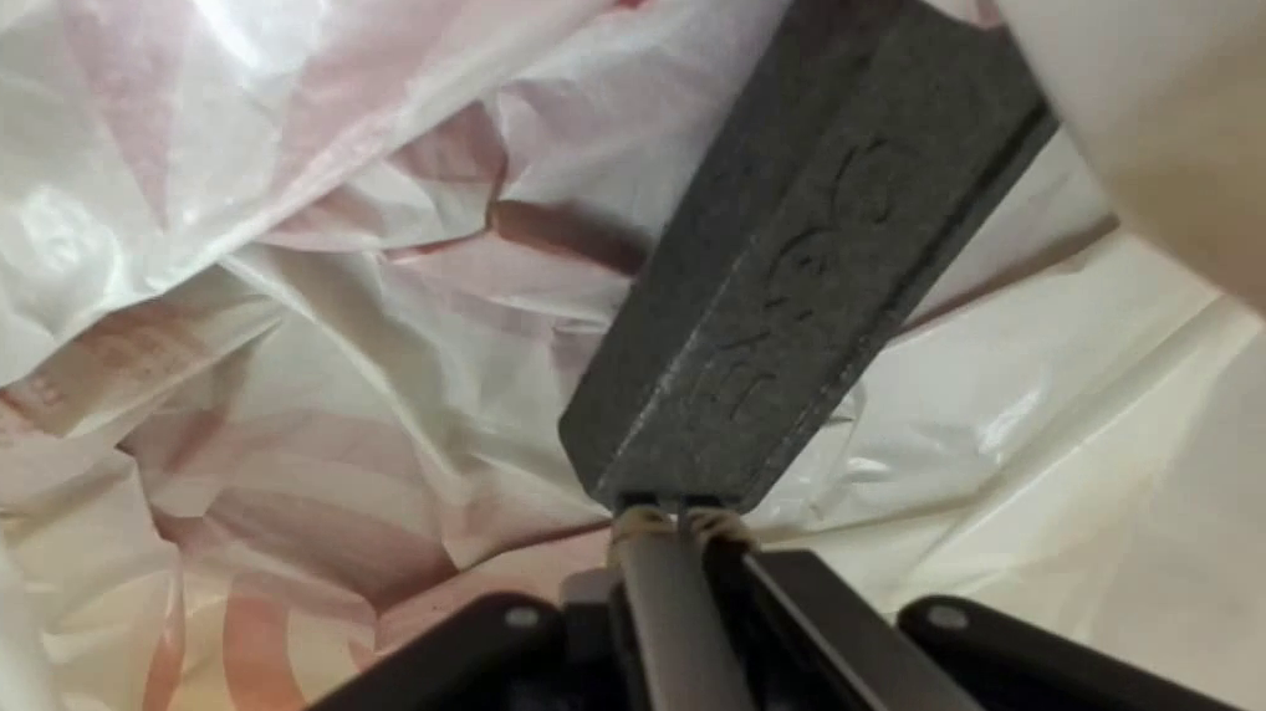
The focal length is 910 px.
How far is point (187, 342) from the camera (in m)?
0.227
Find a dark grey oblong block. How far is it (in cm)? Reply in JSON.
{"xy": [891, 123], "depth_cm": 15.9}
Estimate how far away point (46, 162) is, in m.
0.171
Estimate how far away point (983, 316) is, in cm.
21.7
